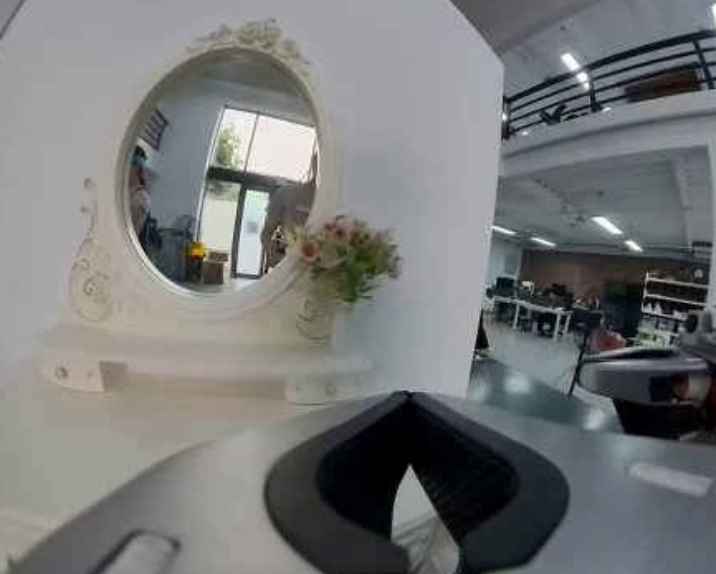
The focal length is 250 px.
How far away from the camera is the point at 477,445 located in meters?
0.062

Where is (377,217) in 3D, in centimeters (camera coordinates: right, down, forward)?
(4.6, -17.2, 60.2)

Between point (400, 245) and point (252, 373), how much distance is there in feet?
1.500

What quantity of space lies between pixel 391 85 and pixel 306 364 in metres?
0.731

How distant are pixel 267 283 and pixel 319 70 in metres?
0.513

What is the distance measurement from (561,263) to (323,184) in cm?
592.4

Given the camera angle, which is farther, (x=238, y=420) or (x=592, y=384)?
(x=238, y=420)

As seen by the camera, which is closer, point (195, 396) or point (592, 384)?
point (592, 384)

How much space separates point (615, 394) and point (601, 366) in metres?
0.026

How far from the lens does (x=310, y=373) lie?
521 millimetres

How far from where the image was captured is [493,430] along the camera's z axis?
2.57 inches

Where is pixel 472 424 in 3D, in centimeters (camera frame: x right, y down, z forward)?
(3.7, 4.7, 7.3)

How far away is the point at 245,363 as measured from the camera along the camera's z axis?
0.514 meters

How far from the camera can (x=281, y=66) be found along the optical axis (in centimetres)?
45.7

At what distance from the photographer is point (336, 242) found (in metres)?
0.484

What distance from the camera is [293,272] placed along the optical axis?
21.41 inches

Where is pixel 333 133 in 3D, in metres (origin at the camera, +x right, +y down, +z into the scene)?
(-0.068, -0.355, 0.529)

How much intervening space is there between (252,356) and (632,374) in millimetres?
606

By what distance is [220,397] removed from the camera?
499 mm

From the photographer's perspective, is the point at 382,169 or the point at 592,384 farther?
the point at 382,169

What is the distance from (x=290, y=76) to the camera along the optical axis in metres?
0.476
